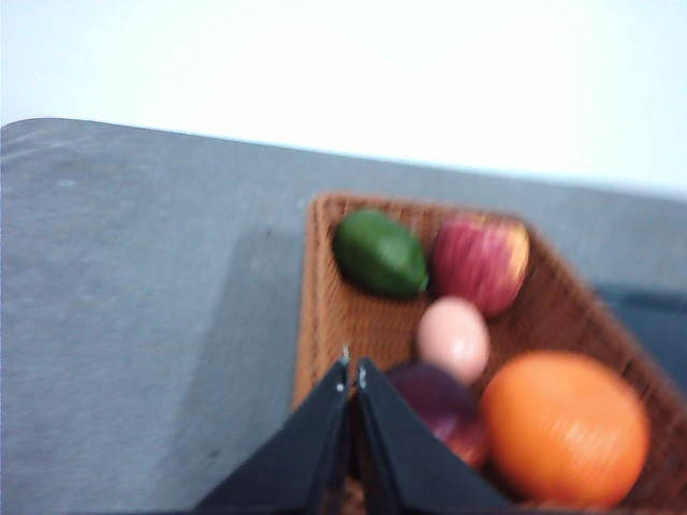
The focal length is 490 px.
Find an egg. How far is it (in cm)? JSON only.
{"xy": [452, 329], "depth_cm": 29.9}
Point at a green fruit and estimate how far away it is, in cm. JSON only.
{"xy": [378, 252], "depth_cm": 35.9}
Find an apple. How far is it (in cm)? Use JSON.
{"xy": [480, 252], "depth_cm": 34.4}
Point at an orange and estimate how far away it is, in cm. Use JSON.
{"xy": [566, 423], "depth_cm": 21.6}
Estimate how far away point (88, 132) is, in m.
0.647
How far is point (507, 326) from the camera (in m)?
0.374
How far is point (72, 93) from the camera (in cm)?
66.0
